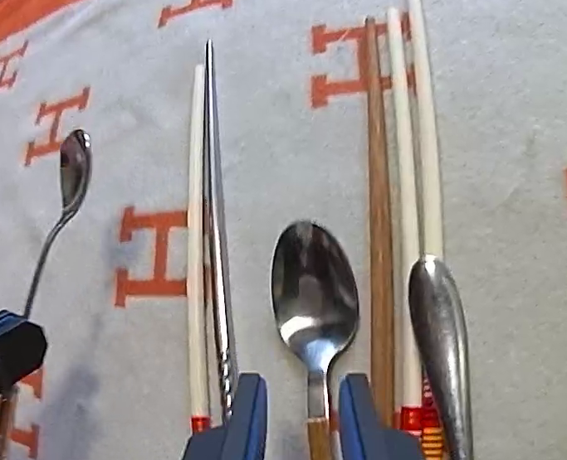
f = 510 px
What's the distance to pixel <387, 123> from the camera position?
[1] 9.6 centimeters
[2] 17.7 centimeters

[2] 17.7 centimeters

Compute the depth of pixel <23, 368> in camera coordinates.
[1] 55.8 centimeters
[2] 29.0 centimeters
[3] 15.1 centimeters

[3] 15.1 centimeters

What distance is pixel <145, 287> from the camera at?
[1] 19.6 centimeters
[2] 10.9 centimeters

[1] 19.6 centimeters

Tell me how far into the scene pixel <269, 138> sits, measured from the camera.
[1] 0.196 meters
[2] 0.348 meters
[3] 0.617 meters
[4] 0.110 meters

[1] 0.196 meters

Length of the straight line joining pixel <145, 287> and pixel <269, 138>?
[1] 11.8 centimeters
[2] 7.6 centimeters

[2] 7.6 centimeters

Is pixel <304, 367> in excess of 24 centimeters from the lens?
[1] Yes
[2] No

[2] No

